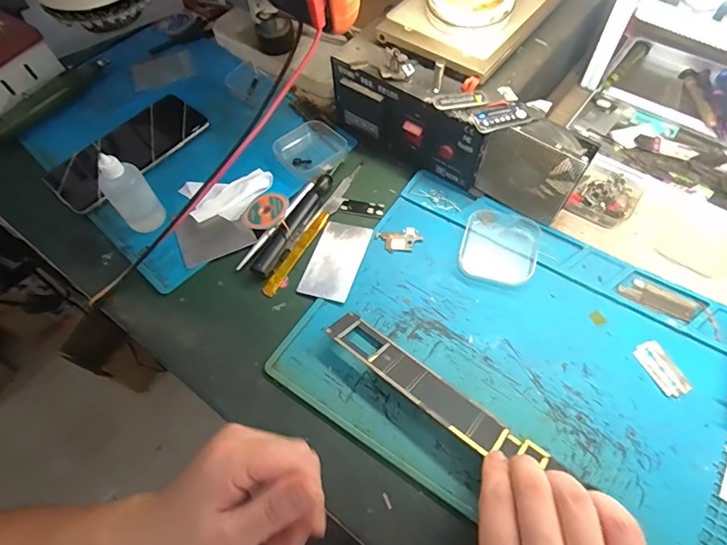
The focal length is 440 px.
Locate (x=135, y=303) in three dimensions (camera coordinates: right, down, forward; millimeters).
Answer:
(-204, 28, 397)

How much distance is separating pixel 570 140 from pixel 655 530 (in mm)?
280

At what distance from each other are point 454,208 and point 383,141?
0.10 metres

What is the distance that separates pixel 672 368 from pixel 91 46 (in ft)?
2.34

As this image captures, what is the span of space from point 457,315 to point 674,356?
0.545ft

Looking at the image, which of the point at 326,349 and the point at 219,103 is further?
the point at 219,103

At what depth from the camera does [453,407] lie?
0.32 meters

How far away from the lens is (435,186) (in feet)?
1.43

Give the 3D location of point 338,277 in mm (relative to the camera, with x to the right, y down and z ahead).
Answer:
(-22, 4, 392)

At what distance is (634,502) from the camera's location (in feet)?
0.97

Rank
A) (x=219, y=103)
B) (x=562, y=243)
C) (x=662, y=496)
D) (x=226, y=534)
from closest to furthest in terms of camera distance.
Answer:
(x=226, y=534), (x=662, y=496), (x=562, y=243), (x=219, y=103)

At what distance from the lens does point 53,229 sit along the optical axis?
1.462ft

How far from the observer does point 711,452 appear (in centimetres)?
30.9

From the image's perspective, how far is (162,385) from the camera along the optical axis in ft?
3.59

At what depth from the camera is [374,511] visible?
30.2 centimetres

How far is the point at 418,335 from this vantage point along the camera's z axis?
1.188 feet

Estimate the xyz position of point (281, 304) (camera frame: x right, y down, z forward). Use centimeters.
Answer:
(-7.1, 2.8, 38.7)

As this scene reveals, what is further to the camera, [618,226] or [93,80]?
[93,80]

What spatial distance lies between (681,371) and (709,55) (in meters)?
0.38

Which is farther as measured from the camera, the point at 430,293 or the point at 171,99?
the point at 171,99

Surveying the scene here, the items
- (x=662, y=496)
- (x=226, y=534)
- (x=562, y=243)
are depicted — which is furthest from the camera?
(x=562, y=243)

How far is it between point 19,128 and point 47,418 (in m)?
0.88

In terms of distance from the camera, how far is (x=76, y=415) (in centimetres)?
108.1
